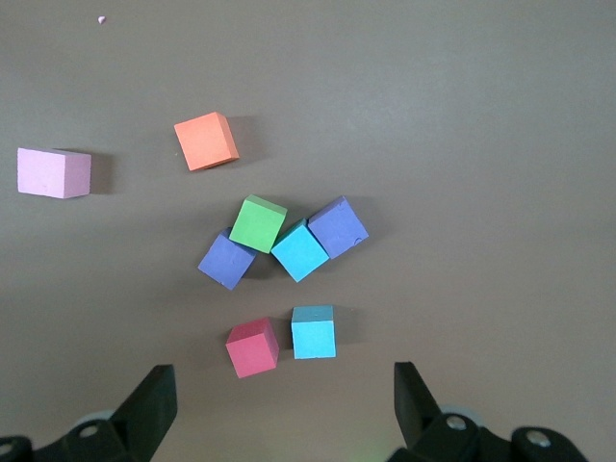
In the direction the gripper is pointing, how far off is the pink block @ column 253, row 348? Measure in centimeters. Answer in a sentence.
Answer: Counting only the direction the gripper points, the pink block @ column 253, row 348 is ahead of the jaw tips by 37.0 centimeters.
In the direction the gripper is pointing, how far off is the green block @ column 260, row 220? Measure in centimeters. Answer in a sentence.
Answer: Counting only the direction the gripper points, the green block @ column 260, row 220 is ahead of the jaw tips by 35.1 centimeters.
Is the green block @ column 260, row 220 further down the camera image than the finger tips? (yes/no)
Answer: No.
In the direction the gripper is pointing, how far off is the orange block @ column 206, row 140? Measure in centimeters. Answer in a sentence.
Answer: Counting only the direction the gripper points, the orange block @ column 206, row 140 is ahead of the jaw tips by 34.2 centimeters.
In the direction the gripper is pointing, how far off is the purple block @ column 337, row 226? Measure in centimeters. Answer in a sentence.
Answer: Counting only the direction the gripper points, the purple block @ column 337, row 226 is ahead of the jaw tips by 35.0 centimeters.
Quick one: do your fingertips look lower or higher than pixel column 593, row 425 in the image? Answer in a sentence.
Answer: In the image, the fingertips appear higher than pixel column 593, row 425.
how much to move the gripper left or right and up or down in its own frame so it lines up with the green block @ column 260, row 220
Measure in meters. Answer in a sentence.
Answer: The in-plane displacement from the gripper axis to the green block @ column 260, row 220 amounts to 0.054 meters left and 0.035 meters up.
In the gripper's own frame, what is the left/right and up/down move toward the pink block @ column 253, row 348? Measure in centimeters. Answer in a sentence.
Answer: Aligning the claw with the pink block @ column 253, row 348 in the gripper's frame takes 6.9 centimeters left and 15.6 centimeters down.
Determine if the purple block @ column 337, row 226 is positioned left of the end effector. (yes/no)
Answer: no
